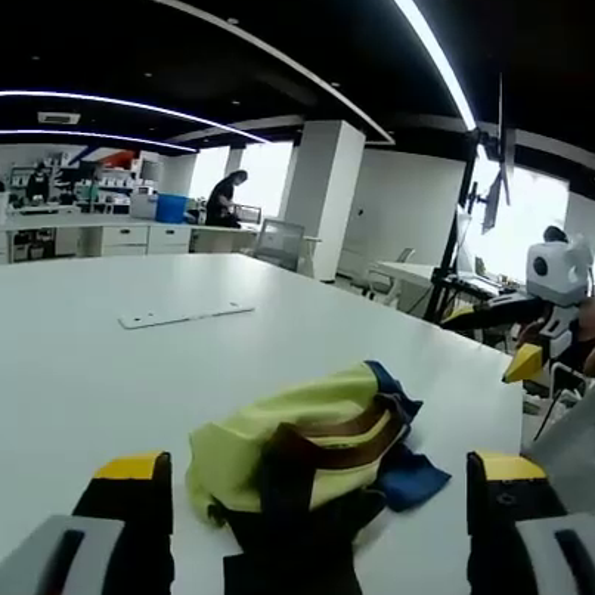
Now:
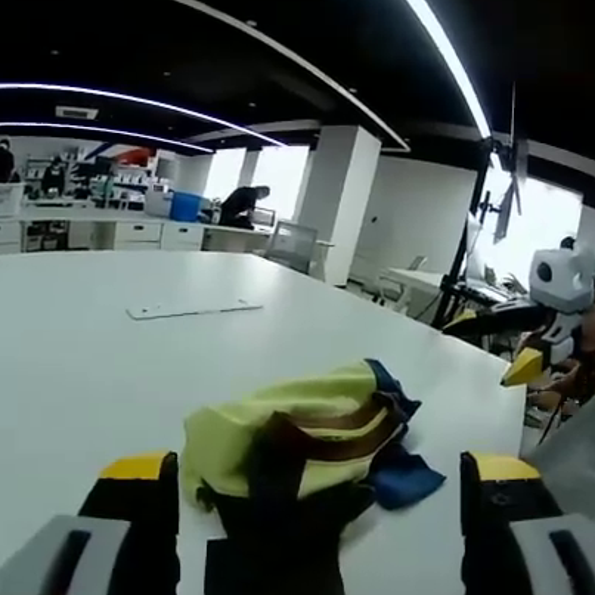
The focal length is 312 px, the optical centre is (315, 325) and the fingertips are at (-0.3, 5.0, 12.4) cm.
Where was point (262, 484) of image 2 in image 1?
[273, 497]
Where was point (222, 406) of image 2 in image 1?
[226, 421]
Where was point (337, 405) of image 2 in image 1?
[341, 411]
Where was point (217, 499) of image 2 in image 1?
[229, 515]
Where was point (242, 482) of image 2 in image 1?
[254, 496]
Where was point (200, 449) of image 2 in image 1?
[207, 466]
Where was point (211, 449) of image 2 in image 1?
[219, 465]
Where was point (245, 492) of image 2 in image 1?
[257, 507]
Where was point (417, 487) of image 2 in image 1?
[423, 488]
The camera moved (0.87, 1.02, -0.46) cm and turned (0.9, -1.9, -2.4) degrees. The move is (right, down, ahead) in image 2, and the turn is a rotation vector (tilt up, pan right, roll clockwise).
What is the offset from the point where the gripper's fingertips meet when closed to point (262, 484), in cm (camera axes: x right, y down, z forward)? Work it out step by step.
Same point in image 1: (273, 497)
Lens distortion: too large to triangulate
Depth by eye ≈ 18.7 cm
Right of the camera ≈ -3.6 cm
Down from the camera ≈ 10.6 cm
Offset = (right, down, depth) − fingertips = (-3.6, 10.6, 18.7) − (-0.3, 5.0, 12.4) = (-3.3, 5.6, 6.3) cm
Between the fingers? no
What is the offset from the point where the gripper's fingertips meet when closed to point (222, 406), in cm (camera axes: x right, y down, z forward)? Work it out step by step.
Same point in image 1: (226, 421)
Lens distortion: small
Corrected for the turn = (226, 421) rotated by (-0.9, 1.9, 2.4) degrees = (233, 422)
Parallax in y = 422 − 406 = 16 px
Pixels from centre = 422 − 325 = 97 px
Depth = (focal length × move down − pixels from centre × move ahead) / parallax = (312 × 1.02 − 97 × (-0.46)) / 16 = (318.24 − (-44.62)) / 16 = 362.86 / 16 = 22.7 cm
Right of the camera ≈ -7.2 cm
Down from the camera ≈ 6.3 cm
Offset = (right, down, depth) − fingertips = (-7.2, 6.3, 22.7) − (-0.3, 5.0, 12.4) = (-6.9, 1.3, 10.3) cm
Between the fingers? no
